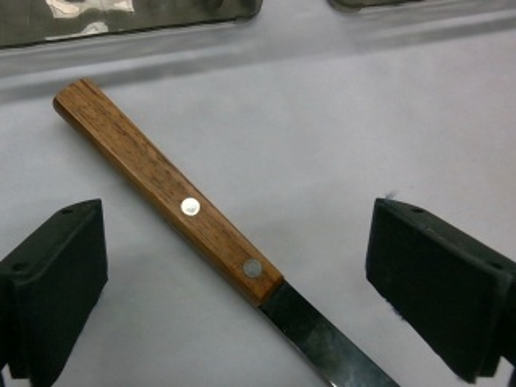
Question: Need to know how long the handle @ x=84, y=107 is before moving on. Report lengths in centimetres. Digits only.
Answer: 9.6

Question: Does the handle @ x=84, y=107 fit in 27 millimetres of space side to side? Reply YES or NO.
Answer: YES

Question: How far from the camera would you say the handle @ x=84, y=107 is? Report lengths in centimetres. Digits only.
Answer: 12.0

